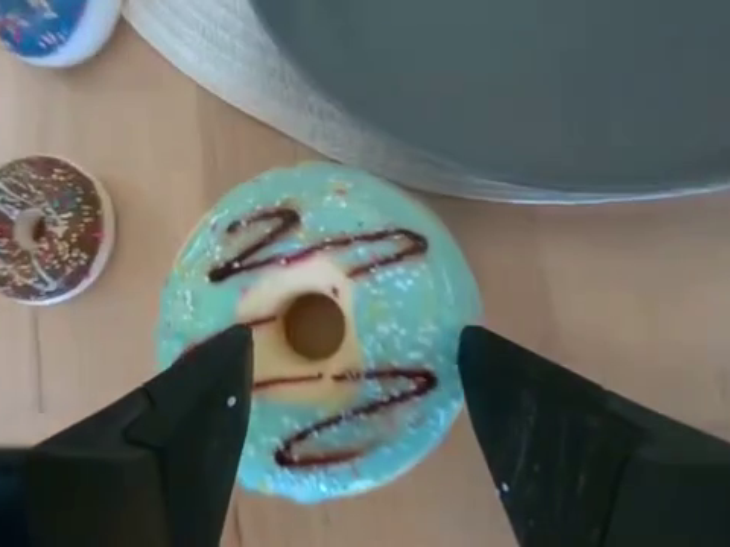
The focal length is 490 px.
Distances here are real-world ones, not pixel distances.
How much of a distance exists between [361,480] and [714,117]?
11.1cm

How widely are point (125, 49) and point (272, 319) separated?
0.113m

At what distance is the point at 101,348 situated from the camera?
0.151m

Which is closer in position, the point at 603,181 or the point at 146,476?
the point at 146,476

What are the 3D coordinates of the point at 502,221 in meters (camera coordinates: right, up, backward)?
(0.036, 0.014, -0.135)

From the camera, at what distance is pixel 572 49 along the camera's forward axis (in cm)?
12.7

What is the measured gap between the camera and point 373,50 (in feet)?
0.445

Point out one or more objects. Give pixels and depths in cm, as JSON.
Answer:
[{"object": "green donut", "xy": [317, 322], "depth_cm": 11.5}]

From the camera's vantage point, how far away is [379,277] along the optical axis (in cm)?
11.0

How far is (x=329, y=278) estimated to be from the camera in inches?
4.35

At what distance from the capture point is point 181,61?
149 mm

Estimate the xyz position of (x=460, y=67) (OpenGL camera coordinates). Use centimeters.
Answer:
(2.5, 5.4, -13.2)

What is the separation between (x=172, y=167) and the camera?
0.493 feet

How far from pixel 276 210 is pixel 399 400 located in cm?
5.1

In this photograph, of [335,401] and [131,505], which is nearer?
[131,505]

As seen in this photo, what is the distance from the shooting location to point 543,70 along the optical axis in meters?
0.128

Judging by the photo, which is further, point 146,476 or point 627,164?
point 627,164

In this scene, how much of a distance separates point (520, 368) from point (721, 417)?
74 mm
